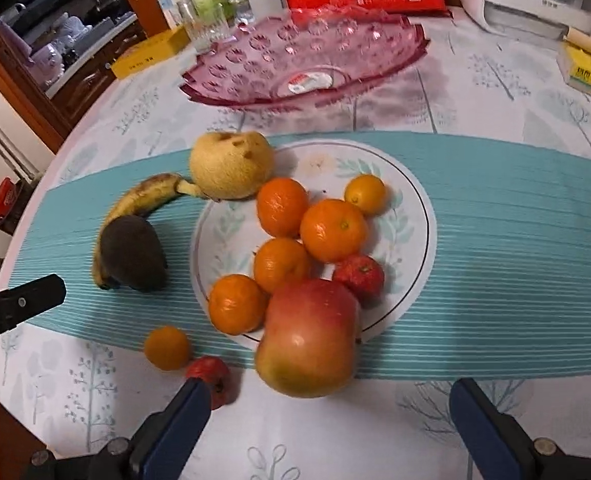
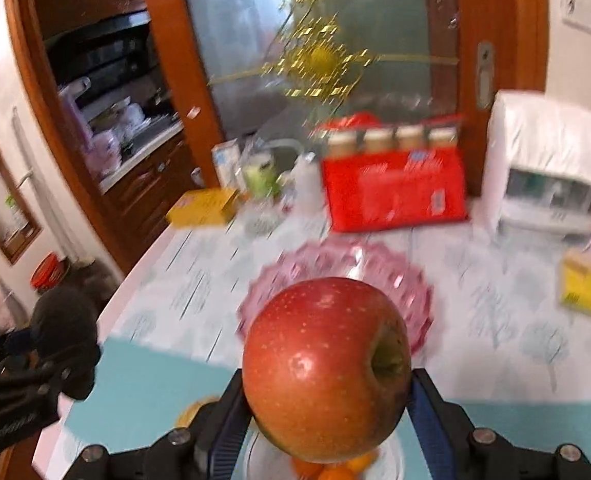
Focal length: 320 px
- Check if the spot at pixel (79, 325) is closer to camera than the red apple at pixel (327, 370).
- no
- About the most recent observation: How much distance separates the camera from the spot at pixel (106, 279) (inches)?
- approx. 60.0 inches
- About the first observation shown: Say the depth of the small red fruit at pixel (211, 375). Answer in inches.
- approx. 7.0 inches
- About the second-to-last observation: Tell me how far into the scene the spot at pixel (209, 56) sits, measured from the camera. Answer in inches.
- approx. 13.9 inches
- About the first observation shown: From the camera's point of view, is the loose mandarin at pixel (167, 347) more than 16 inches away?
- no
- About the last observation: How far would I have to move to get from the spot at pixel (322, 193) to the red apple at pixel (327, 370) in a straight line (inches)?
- approx. 26.2 inches
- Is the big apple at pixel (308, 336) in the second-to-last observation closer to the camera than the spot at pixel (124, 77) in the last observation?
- yes
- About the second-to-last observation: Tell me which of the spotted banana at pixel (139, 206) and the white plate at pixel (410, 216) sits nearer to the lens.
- the white plate
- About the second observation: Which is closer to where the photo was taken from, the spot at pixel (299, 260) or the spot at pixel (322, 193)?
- the spot at pixel (299, 260)
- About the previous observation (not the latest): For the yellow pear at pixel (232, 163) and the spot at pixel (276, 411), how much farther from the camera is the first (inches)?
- approx. 2.1 inches
